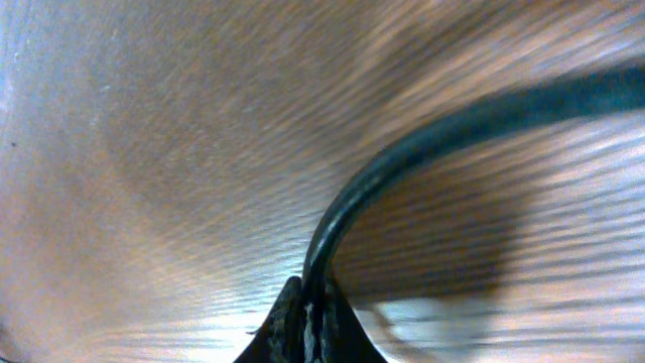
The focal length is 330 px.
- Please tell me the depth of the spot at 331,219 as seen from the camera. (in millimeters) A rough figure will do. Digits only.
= 78
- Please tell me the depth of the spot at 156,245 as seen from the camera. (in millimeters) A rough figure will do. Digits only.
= 130
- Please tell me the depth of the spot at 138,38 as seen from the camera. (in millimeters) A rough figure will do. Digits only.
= 87
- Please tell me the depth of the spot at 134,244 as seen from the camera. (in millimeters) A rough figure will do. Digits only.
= 141
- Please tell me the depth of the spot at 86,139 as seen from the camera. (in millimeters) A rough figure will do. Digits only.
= 124
